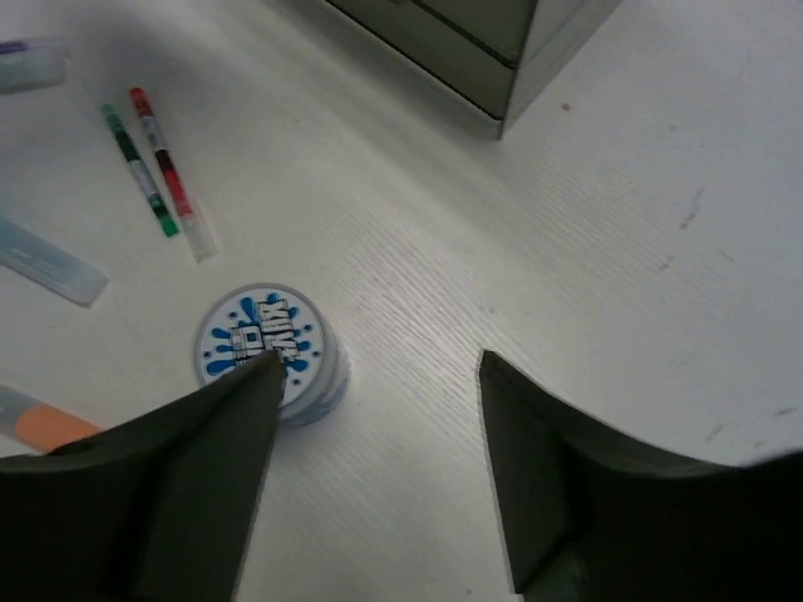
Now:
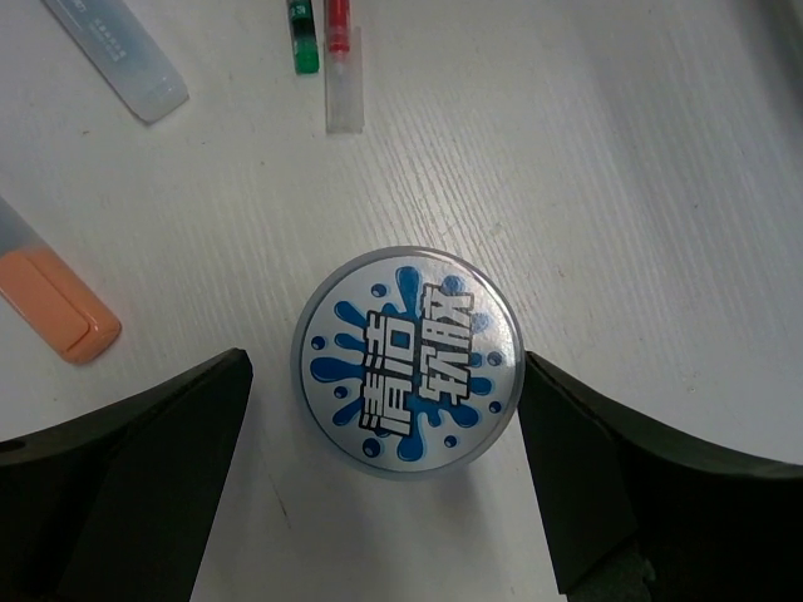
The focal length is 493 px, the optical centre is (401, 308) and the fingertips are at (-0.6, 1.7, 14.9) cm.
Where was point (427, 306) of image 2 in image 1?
[261, 314]
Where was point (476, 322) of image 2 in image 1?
[291, 313]
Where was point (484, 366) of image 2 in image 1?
[303, 334]
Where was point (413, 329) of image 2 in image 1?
[257, 329]
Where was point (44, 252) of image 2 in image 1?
[43, 407]
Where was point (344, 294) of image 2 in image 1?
[215, 324]
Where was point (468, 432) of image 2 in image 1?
[304, 373]
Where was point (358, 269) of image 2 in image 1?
[219, 308]
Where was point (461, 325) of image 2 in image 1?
[283, 317]
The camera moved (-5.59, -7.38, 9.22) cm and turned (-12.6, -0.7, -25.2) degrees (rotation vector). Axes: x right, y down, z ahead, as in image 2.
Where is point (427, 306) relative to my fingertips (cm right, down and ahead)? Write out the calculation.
In image 1: (261, 314)
Lens distortion: small
With the camera's turn undone = (261, 314) rotated by (12.6, 0.7, 25.2) degrees = (298, 146)
Parallax in y = 146 − 306 = -160 px
Pixels from centre = 146 − 308 = -162 px
Depth = (focal length × move down − pixels from centre × move ahead) / parallax = (493 × (-7.38) − (-162) × 9.22) / (-160) = (-3638.34 − (-1493.64)) / (-160) = -2144.7 / (-160) = 13.4 cm
Right of the camera = (x − centre x) × depth / focal length = (427 − 401) × 13.4 / 493 = 0.7 cm
Down from the camera = (y − centre y) × depth / focal length = (306 − 308) × 13.4 / 493 = -0.1 cm
Offset = (right, down, depth) − fingertips = (0.7, -0.1, 13.4) − (-0.6, 1.7, 14.9) = (1.3, -1.8, -1.5) cm
Between the fingers? no
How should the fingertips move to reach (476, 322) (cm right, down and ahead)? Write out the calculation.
In image 1: (291, 313)
Lens distortion: small
With the camera's turn undone = (291, 313) rotated by (12.6, 0.7, 25.2) degrees = (326, 159)
Parallax in y = 159 − 322 = -163 px
Pixels from centre = 159 − 308 = -149 px
Depth = (focal length × move down − pixels from centre × move ahead) / parallax = (493 × (-7.38) − (-149) × 9.22) / (-163) = (-3638.34 − (-1373.78)) / (-163) = -2264.56 / (-163) = 13.9 cm
Right of the camera = (x − centre x) × depth / focal length = (476 − 401) × 13.9 / 493 = 2.1 cm
Down from the camera = (y − centre y) × depth / focal length = (322 − 308) × 13.9 / 493 = 0.4 cm
Offset = (right, down, depth) − fingertips = (2.1, 0.4, 13.9) − (-0.6, 1.7, 14.9) = (2.7, -1.3, -1.0) cm
Between the fingers? maybe
